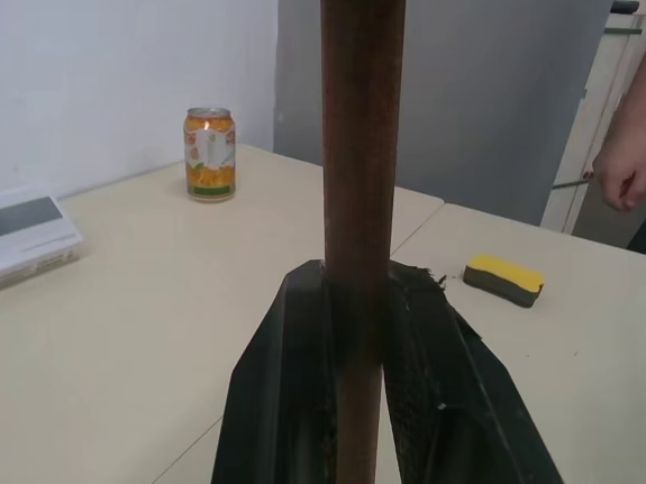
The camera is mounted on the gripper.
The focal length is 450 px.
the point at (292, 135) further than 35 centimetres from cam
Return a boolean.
True
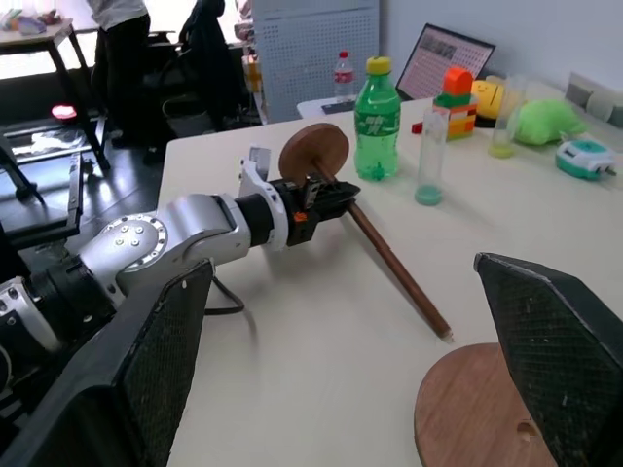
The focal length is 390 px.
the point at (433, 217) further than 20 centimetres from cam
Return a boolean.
True
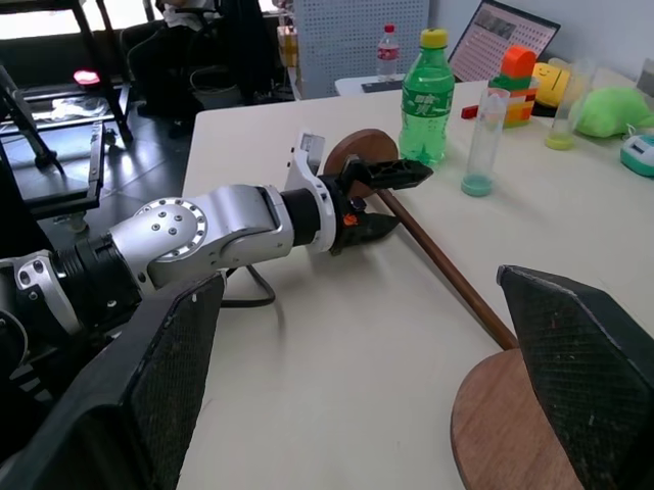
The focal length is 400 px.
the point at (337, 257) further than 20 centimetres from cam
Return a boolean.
True
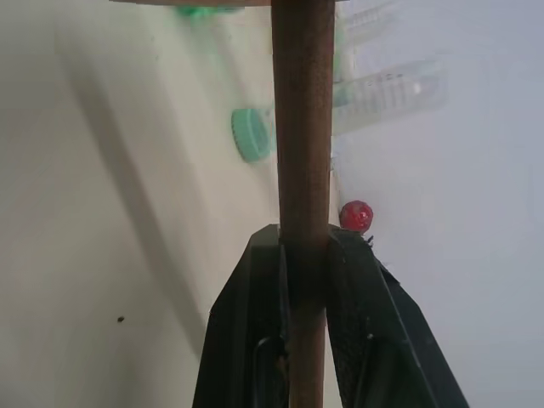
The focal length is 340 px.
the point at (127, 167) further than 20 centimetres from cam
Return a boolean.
False
